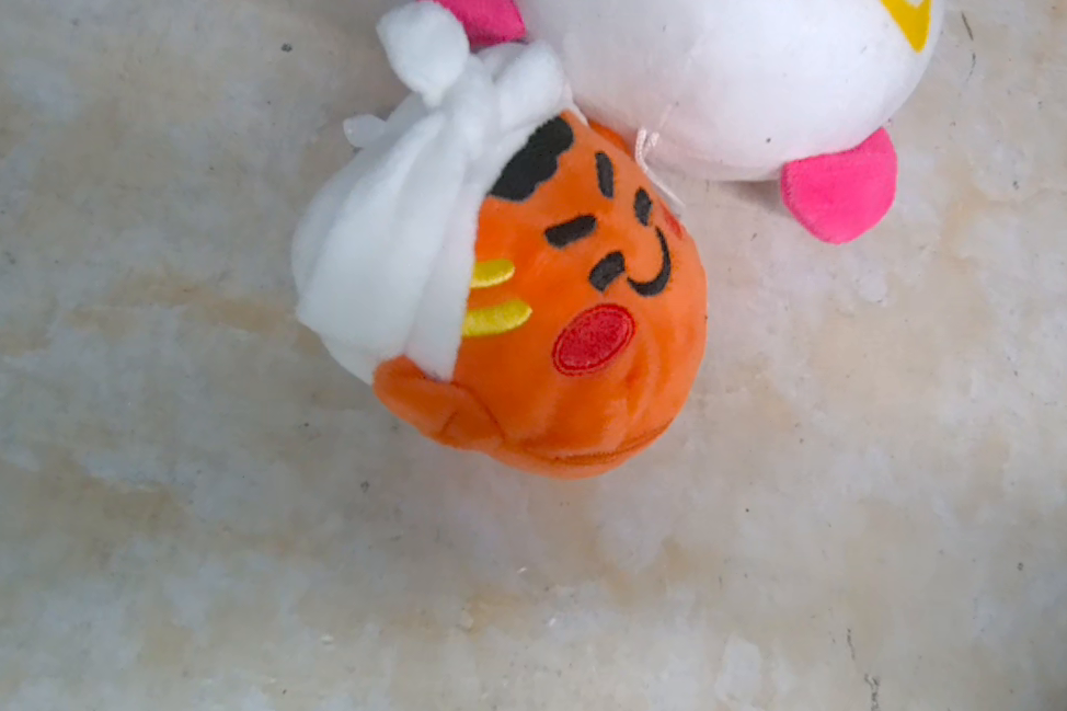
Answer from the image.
The breadth of the small orange plush at 583,322 is about 57 millimetres.
The small orange plush at 583,322 lies at roughly 154 millimetres from the camera.
